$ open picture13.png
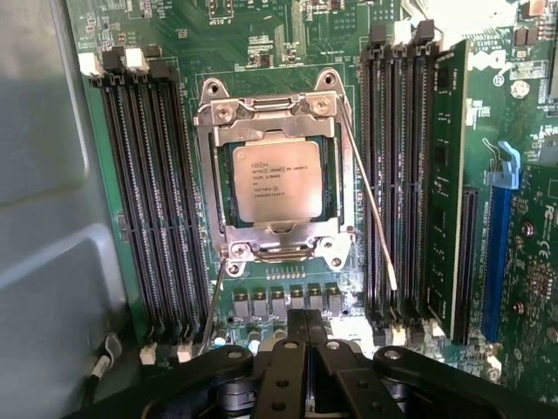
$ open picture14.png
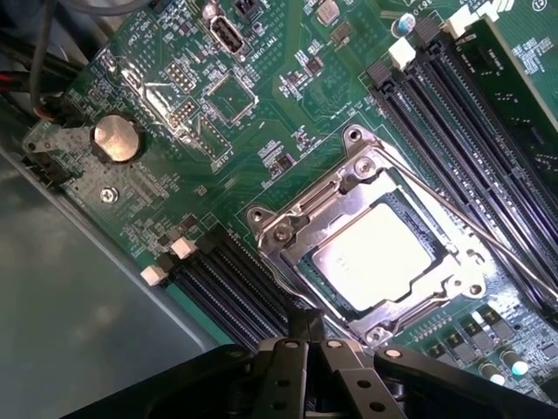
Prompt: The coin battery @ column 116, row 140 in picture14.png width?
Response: around 2.0 cm

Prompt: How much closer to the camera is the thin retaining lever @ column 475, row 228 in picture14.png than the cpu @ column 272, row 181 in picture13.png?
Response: 3.7 cm

